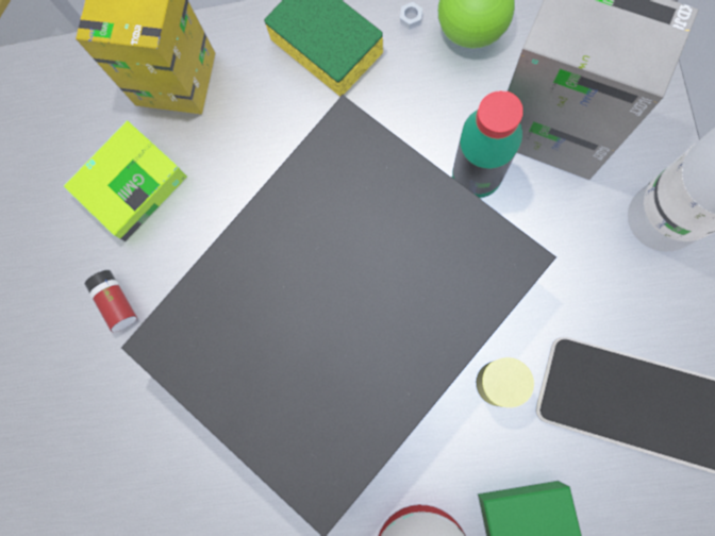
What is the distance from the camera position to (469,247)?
0.511m

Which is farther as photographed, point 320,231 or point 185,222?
point 185,222

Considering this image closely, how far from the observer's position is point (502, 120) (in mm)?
479

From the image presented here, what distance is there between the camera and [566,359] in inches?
22.62

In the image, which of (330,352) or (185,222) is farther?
(185,222)

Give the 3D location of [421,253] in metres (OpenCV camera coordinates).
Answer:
(0.047, -0.011, 0.512)

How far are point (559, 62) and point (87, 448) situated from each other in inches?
19.13

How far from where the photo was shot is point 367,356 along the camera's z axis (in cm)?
50.1

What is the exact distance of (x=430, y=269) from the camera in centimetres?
51.0

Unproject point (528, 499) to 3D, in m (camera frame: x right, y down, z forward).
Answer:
(0.127, 0.173, 0.525)

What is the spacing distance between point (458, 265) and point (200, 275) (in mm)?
193

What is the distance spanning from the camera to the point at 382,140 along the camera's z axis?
1.739 feet

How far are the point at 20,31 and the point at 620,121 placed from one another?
168.4 centimetres

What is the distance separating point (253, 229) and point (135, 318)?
6.23 inches

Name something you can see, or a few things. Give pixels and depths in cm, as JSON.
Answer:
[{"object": "battery", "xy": [110, 300], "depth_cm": 58.7}, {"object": "cylinder", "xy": [504, 382], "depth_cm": 53.1}, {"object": "nut", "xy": [411, 9], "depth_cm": 64.2}, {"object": "box", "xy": [150, 51], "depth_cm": 52.4}]

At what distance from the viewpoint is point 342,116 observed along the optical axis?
21.08 inches

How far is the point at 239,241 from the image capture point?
0.522m
